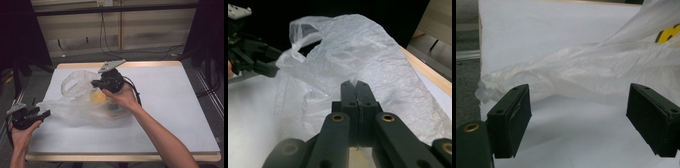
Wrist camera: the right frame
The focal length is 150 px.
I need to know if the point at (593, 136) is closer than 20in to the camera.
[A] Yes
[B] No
[A]
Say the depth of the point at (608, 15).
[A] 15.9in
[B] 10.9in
[A]
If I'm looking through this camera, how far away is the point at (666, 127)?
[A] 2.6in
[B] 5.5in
[A]
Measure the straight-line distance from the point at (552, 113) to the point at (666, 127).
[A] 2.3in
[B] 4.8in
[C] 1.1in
[B]
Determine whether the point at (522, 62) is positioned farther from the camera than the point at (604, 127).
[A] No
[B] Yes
[B]
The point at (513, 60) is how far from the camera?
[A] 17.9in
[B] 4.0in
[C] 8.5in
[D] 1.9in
[C]
